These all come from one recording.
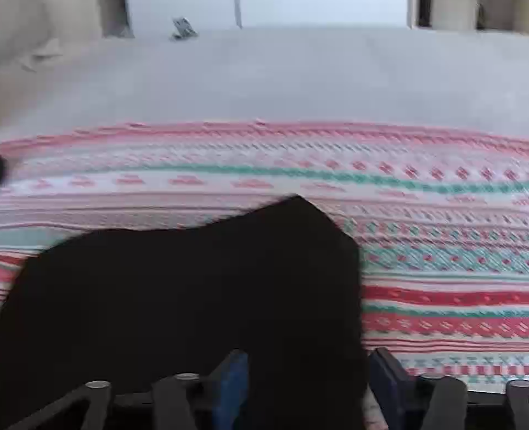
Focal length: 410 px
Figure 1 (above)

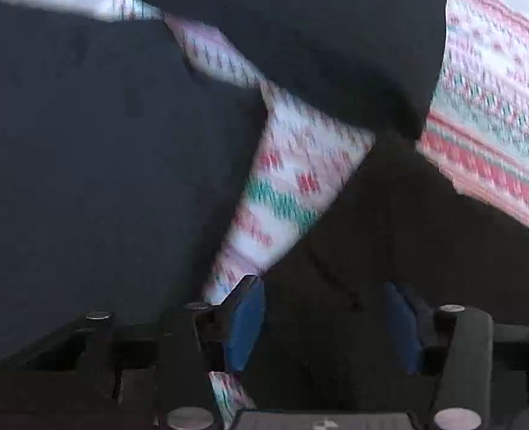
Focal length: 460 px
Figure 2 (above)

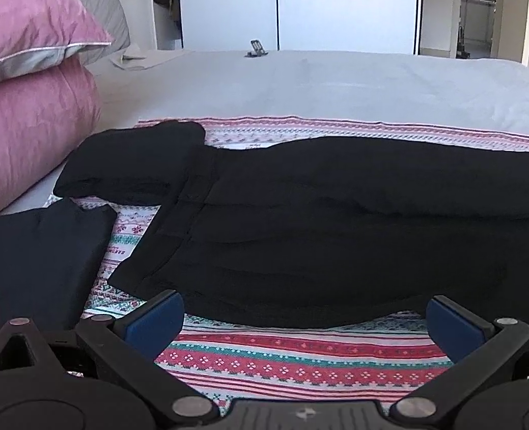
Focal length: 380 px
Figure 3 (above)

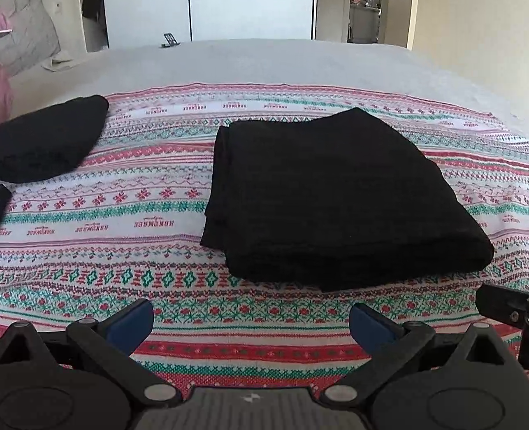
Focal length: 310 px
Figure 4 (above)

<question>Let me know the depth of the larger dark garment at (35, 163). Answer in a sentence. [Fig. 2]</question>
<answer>From where the picture was taken, the larger dark garment at (35, 163) is about 8.4in away.</answer>
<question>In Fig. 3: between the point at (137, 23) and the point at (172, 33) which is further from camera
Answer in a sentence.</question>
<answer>From the camera's viewpoint, the farther of the point at (137, 23) and the point at (172, 33) is the point at (172, 33).</answer>
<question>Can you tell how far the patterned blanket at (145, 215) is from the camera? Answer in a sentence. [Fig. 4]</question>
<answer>In camera coordinates, the patterned blanket at (145, 215) has a depth of 11.4in.</answer>
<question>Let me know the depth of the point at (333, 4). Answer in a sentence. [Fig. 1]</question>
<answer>The estimated depth of the point at (333, 4) from the camera is 73.3in.</answer>
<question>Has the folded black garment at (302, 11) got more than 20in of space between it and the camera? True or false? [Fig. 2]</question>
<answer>False</answer>
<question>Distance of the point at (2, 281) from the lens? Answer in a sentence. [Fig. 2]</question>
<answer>The point at (2, 281) has a depth from the camera of 7.1in.</answer>
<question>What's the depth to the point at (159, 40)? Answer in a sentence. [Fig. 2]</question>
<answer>The point at (159, 40) is at a depth of 10.9in.</answer>
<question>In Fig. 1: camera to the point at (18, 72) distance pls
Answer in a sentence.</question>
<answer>The estimated depth of the point at (18, 72) from the camera is 51.6in.</answer>
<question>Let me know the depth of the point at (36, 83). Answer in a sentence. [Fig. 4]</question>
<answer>The point at (36, 83) appears at a camera distance of 36.5in.</answer>
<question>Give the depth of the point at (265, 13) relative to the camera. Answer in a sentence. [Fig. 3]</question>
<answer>The z-distance from the camera to the point at (265, 13) is 84.9in.</answer>
